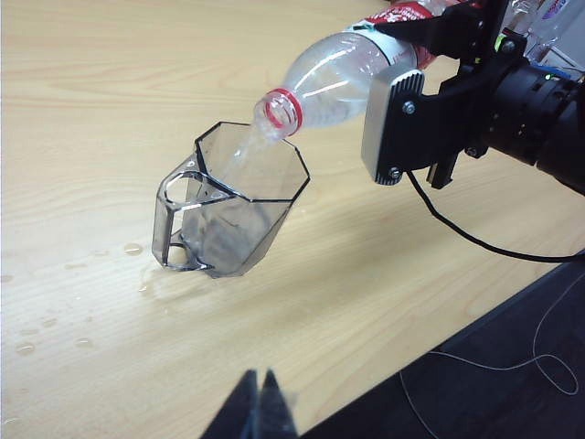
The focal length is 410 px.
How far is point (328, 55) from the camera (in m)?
0.29
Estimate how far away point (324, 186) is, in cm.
46.9
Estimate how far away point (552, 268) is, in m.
0.54
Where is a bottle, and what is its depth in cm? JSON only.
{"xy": [339, 69], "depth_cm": 29.2}
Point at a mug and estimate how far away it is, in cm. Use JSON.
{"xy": [234, 210], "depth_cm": 26.8}
